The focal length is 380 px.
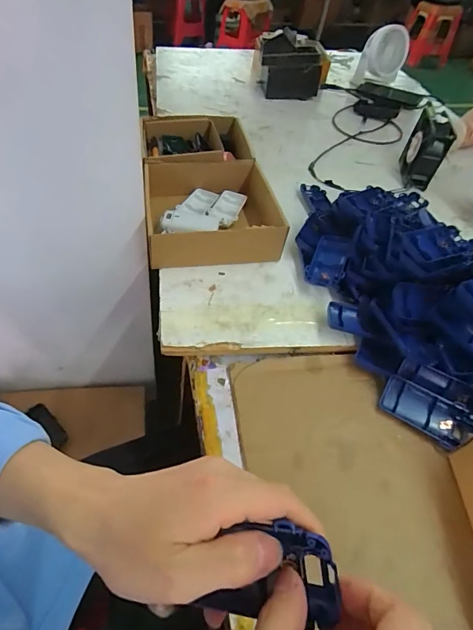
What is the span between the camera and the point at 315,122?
92.6 cm

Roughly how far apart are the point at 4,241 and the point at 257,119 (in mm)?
658

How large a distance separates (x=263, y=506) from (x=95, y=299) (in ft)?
1.670

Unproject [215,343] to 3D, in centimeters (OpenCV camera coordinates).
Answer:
(-3.0, 3.3, 49.6)

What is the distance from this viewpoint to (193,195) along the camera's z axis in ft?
2.170

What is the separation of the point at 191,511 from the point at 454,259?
17.90 inches

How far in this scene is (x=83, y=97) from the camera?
366 mm

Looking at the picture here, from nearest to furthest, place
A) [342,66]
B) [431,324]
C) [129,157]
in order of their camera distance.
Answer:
[129,157], [431,324], [342,66]

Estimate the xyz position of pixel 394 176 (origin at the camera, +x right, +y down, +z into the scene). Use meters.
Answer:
(0.324, -0.297, 0.814)

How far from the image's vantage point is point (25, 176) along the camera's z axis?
1.486 feet

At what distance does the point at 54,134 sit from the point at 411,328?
19.34 inches

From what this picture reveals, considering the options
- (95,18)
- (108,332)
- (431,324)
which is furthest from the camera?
(108,332)

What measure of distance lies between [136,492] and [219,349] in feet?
0.874

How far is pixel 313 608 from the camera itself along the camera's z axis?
226mm

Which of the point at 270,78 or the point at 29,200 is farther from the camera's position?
the point at 270,78

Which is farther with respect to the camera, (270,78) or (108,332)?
(270,78)

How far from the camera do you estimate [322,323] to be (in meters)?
0.538

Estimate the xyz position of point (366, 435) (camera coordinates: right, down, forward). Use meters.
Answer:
(0.141, 0.129, 0.470)

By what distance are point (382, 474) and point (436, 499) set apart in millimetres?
51

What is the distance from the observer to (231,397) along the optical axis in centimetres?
48.4

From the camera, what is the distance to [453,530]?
0.425m

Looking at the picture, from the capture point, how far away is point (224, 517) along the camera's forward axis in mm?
224

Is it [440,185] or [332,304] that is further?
[440,185]
